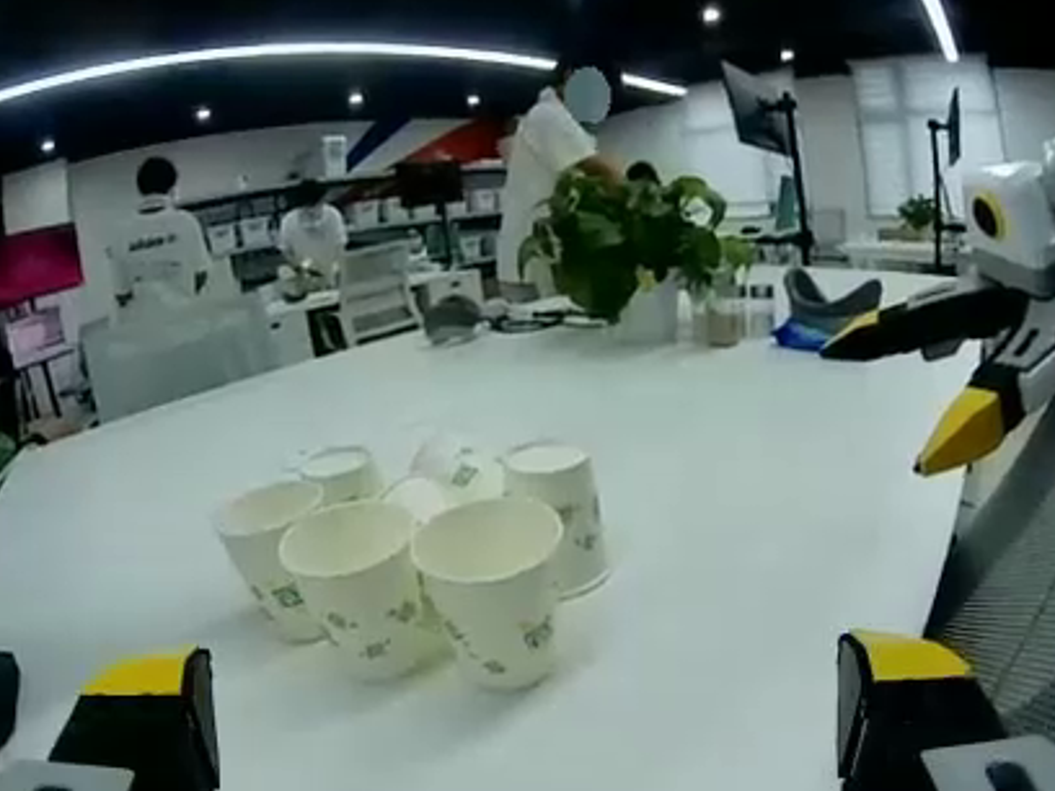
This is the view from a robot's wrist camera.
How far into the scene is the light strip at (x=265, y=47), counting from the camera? I'd estimate 299.4 cm.
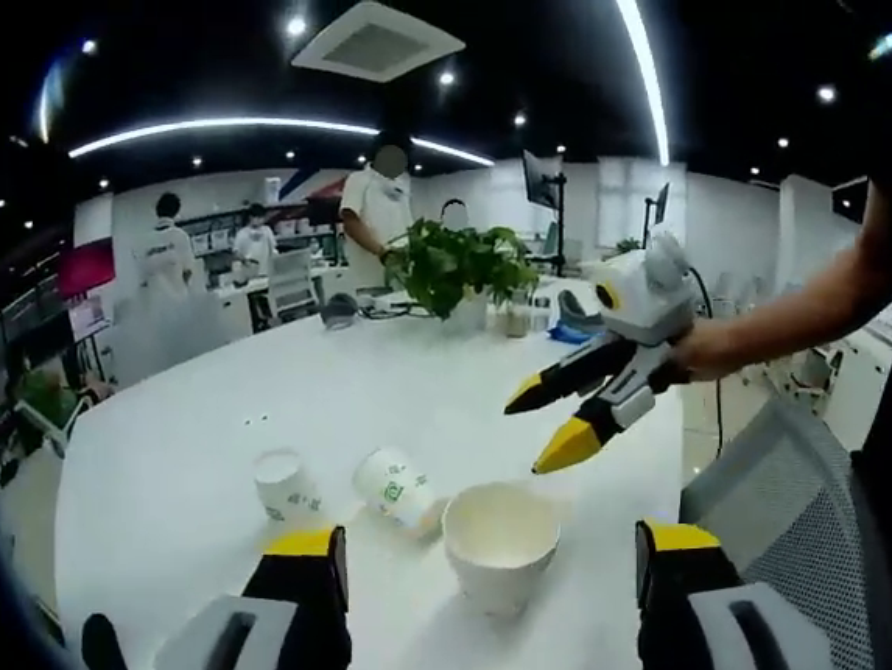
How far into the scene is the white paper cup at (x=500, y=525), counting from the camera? I'd estimate 20.0 cm.
